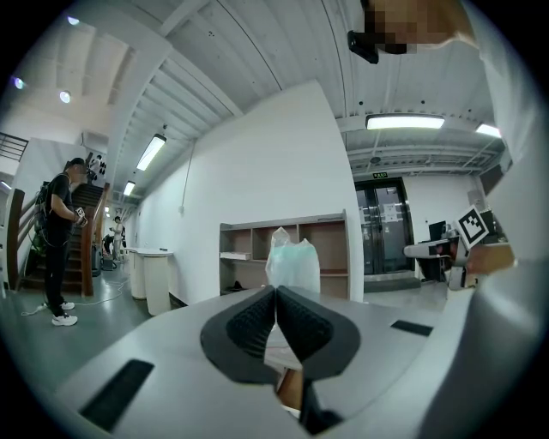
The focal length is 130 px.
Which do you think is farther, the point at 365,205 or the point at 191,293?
the point at 365,205

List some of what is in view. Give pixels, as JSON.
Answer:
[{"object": "person", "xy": [61, 240]}]

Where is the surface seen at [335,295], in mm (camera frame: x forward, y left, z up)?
(679, -378, -457)

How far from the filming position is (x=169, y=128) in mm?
1494

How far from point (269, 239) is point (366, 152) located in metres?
2.541

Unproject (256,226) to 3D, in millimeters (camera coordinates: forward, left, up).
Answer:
(846, 116, -41)

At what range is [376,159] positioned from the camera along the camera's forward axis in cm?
191.9

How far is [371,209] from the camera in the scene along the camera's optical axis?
9.382 feet

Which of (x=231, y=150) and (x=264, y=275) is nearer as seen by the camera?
(x=264, y=275)

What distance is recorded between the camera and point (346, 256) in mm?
594

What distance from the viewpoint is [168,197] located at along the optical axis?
6.479 feet

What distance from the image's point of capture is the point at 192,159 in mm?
1759

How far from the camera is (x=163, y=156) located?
6.862 feet

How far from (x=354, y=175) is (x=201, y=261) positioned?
349.0cm

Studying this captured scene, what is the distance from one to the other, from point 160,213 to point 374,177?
14.637ft

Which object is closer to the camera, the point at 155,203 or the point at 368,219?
the point at 155,203

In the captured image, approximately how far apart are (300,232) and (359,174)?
9.745 ft

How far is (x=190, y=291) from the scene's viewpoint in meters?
1.331
